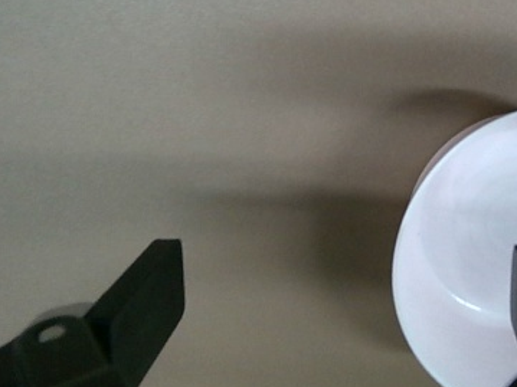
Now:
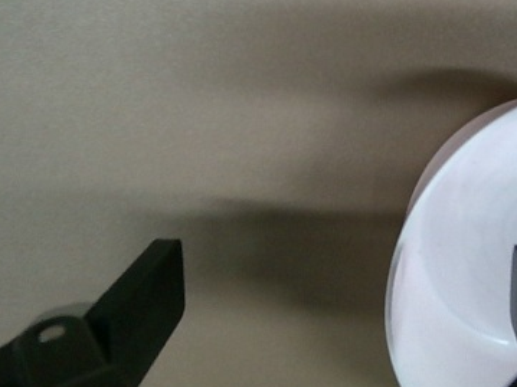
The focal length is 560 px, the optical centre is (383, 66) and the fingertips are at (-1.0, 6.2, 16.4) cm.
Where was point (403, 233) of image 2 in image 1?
[405, 218]
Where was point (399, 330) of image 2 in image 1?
[403, 296]
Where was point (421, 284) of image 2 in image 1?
[419, 260]
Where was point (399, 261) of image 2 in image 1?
[402, 241]
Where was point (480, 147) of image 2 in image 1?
[469, 152]
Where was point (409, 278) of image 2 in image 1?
[410, 255]
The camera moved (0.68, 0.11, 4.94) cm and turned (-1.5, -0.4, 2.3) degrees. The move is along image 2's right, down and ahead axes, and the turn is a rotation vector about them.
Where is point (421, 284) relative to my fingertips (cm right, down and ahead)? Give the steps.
Same point in image 1: (419, 260)
Lens distortion: small
With the camera's turn undone = (419, 260) rotated by (1.5, 0.4, -2.3) degrees = (430, 242)
Shift in y = 242 − 284 = -42 px
Pixels from centre = 242 − 66 = 176 px
Depth = (focal length × move down − pixels from centre × move ahead) / shift = (560 × 0.11 − 176 × 4.94) / (-42) = (61.6 − 869.44) / (-42) = -807.84 / (-42) = 19.2 cm
Right of the camera = (x − centre x) × depth / focal length = (421 − 383) × 19.2 / 560 = 1.3 cm
Down from the camera = (y − centre y) × depth / focal length = (284 − 66) × 19.2 / 560 = 7.5 cm
From the fingertips = (right, down, depth) − fingertips = (1.3, 7.5, 19.2) − (-1.0, 6.2, 16.4) = (2.3, 1.3, 2.8) cm
Would the fingertips close on that exact spot? no
